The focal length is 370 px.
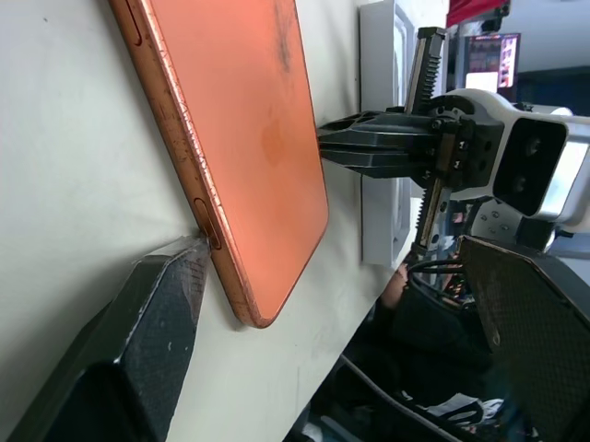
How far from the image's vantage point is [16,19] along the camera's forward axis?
0.061m

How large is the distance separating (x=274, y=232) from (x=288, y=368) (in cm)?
7.4

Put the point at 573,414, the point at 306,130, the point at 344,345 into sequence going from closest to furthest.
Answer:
1. the point at 573,414
2. the point at 306,130
3. the point at 344,345

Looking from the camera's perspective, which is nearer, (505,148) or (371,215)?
(505,148)

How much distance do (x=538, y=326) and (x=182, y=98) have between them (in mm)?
86

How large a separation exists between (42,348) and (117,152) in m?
0.042

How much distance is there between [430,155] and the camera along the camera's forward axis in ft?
0.605

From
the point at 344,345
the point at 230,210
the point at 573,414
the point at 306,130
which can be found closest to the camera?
the point at 573,414

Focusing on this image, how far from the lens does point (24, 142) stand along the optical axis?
64 millimetres

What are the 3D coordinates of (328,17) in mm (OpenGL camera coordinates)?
(17, 101, -178)

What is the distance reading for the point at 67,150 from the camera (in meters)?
0.070

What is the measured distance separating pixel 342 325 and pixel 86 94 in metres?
0.205

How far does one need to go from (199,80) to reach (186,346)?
60 mm

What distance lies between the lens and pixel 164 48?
7.6 centimetres

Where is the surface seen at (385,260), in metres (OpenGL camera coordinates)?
(0.067, -0.028, -0.268)

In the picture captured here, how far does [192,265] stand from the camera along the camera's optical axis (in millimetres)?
80

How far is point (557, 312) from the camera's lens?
6.3cm

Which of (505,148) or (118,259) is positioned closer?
(118,259)

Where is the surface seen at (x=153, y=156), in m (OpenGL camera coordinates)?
(-0.033, 0.016, -0.086)

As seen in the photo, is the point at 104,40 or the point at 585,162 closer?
the point at 104,40

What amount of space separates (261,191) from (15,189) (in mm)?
63

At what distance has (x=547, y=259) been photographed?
0.072m

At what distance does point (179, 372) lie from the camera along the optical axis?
74 mm
